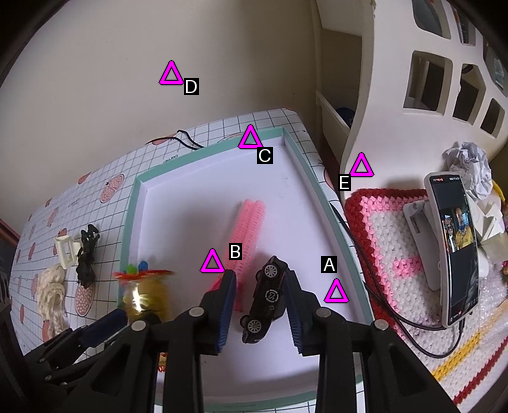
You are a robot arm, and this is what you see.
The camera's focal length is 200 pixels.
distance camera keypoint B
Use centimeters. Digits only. 19.3
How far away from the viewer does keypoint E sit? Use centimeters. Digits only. 18.4
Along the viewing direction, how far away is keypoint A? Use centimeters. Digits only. 15.9
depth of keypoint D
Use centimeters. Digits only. 29.2
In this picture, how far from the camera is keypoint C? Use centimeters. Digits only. 24.5
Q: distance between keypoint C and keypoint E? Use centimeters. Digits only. 14.8
